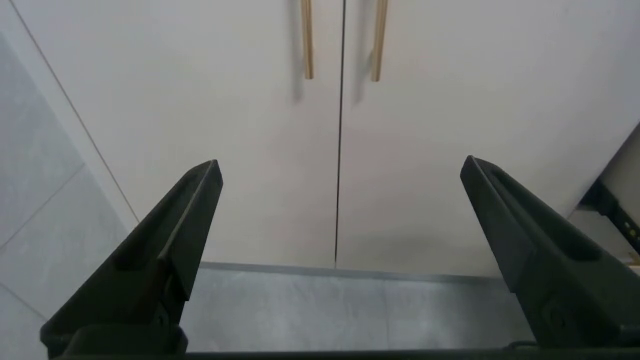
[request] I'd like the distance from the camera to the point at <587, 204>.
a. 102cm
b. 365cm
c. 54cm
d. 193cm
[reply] c.
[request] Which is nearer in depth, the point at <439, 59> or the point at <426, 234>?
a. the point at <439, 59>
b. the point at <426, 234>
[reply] a.
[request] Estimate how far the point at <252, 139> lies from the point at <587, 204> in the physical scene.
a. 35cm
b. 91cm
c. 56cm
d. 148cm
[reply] c.
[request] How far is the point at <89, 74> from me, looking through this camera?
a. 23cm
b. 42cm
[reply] b.
